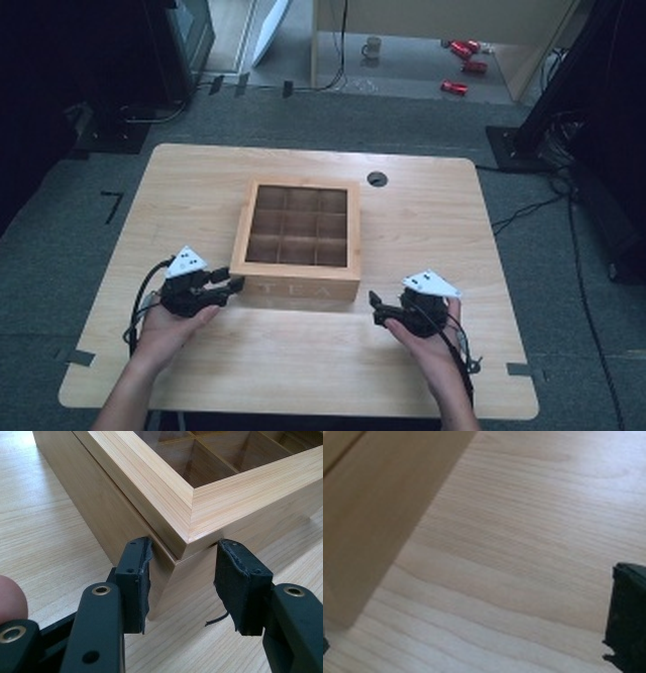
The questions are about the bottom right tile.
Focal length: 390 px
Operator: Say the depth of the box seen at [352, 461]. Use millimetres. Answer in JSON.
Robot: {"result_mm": 127}
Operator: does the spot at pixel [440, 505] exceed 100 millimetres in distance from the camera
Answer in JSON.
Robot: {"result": true}
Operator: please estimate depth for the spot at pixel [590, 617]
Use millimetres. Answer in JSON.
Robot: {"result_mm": 177}
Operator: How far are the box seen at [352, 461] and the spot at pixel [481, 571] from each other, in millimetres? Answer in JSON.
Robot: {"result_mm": 84}
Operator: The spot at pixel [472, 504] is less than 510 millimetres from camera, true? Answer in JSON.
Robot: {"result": true}
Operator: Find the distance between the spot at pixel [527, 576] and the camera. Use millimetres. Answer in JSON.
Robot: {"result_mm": 187}
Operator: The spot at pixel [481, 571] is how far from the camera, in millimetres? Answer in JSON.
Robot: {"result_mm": 187}
